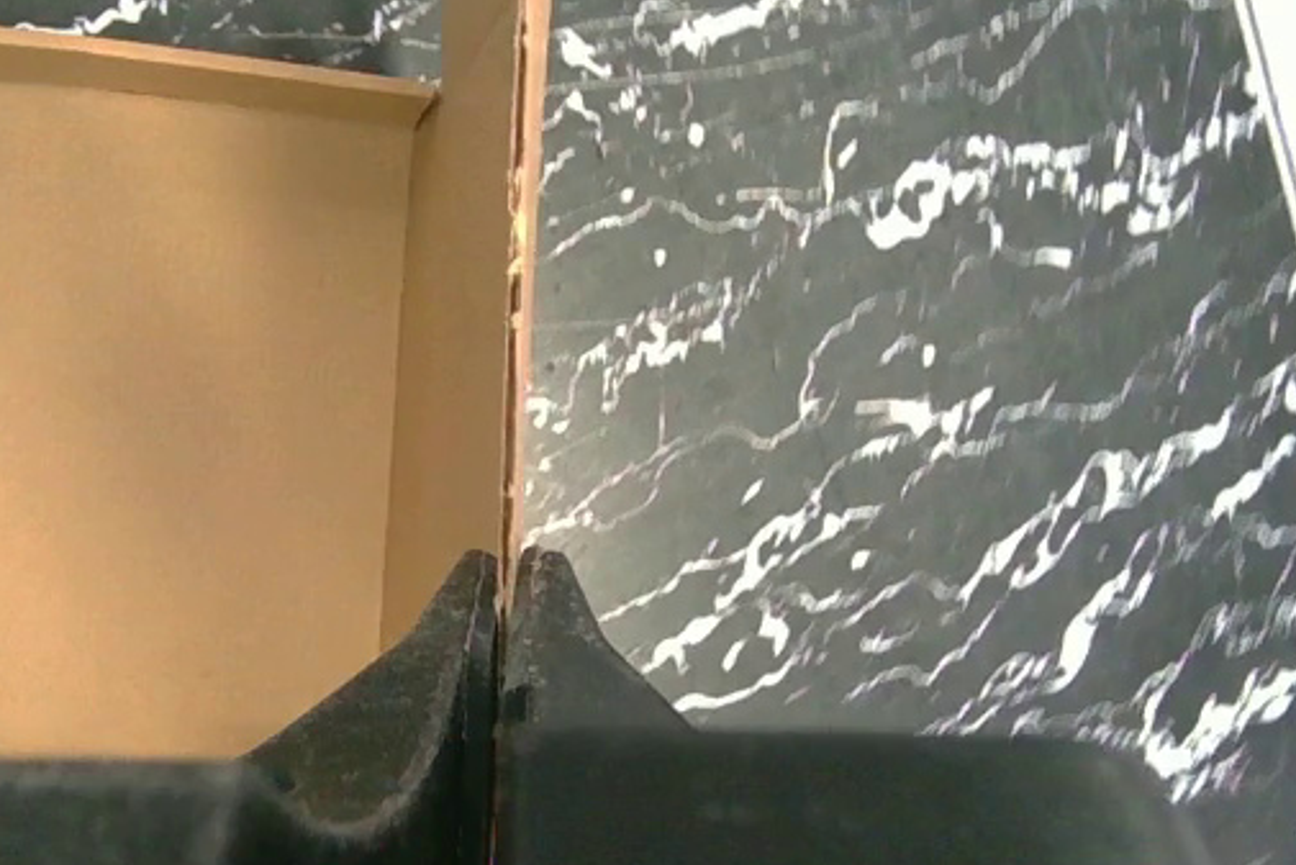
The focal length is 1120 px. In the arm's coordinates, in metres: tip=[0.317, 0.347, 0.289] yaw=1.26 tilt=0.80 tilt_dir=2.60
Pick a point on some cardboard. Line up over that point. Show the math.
Cardboard: pixel (144, 265)
Where the gripper would land: (365, 416)
Error right in the image ≈ -0.074 m
Error up in the image ≈ 0.054 m
Image right, in the arm's axes = (cos(yaw), sin(yaw)) = (cos(1.26), sin(1.26)) = (0.306, 0.952)
Image up, in the arm's axes = (-sin(yaw), cos(yaw)) = (-0.952, 0.306)
Move = error right · image right + error up · image up = -0.074 · (0.306, 0.952) + 0.054 · (-0.952, 0.306) = (-0.074, -0.054) m
Target = tip + move = (0.317, 0.347) + (-0.074, -0.054) = (0.243, 0.293) m
Length of the move = √((-0.074)² + (-0.054)²) = 0.092 m
Lined up before moving (within 0.02 m)? 0.092 ≥ 0.02, so no
